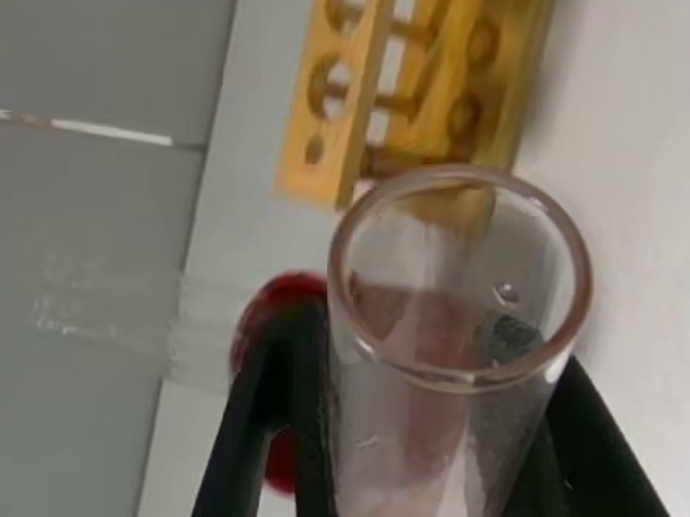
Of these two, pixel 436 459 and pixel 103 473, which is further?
pixel 103 473

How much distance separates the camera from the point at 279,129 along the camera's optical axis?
542 mm

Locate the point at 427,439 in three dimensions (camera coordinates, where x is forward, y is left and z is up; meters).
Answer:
(0.101, -0.008, -0.018)

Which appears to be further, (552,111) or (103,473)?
(103,473)

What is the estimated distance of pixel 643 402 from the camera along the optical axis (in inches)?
14.70

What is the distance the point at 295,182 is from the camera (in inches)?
15.25

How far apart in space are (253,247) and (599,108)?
217mm

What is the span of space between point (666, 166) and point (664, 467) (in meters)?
0.10

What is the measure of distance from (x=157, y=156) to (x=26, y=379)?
14.0 centimetres

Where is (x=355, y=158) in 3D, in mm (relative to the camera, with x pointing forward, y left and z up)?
(375, -3, 34)

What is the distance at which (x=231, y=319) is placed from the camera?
0.57 metres

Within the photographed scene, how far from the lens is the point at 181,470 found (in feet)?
1.96

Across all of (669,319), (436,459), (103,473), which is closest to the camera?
(436,459)

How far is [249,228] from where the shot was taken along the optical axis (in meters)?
0.56

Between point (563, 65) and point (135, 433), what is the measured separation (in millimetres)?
342

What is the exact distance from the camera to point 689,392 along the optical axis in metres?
0.36

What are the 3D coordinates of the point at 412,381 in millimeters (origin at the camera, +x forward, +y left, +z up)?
(95, -6, -11)

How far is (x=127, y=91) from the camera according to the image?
1.821 ft

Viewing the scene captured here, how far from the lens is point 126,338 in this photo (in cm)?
59.4

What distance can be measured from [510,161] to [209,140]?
0.725ft

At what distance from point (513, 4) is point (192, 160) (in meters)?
0.23

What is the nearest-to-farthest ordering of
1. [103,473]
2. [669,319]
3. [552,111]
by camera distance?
[669,319]
[552,111]
[103,473]
